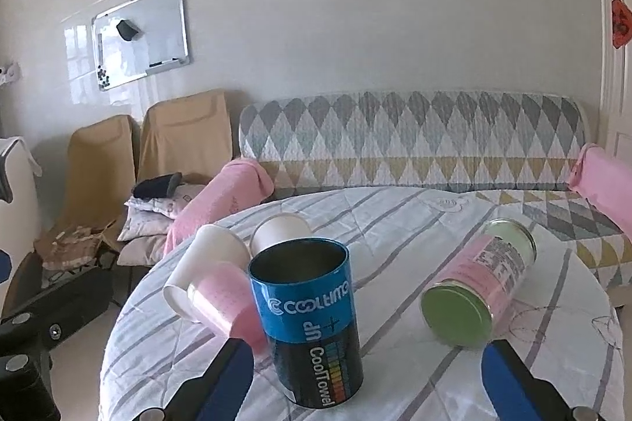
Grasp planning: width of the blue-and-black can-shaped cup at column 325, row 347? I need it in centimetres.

5.7 cm

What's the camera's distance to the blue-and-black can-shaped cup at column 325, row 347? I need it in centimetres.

21.2 cm

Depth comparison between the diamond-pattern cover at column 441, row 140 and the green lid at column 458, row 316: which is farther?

the diamond-pattern cover

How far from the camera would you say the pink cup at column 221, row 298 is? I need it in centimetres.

27.7 cm

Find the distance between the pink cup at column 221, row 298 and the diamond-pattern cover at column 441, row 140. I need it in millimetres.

1276 mm

